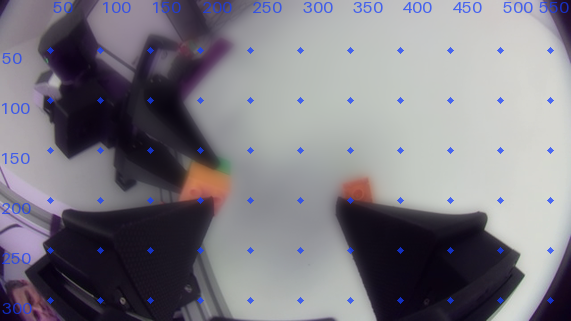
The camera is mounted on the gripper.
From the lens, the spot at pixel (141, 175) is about 144 millimetres away.
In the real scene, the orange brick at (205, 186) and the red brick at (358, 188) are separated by 152 millimetres, point to point.
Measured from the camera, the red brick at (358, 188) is 200 millimetres away.
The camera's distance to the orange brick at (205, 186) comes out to 129 millimetres.
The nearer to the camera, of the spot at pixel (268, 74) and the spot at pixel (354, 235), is the spot at pixel (354, 235).
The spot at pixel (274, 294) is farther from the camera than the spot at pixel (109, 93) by 93 millimetres.
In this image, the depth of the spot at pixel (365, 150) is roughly 234 millimetres.
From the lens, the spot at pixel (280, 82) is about 390 millimetres away.
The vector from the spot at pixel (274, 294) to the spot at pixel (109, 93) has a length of 286 millimetres.
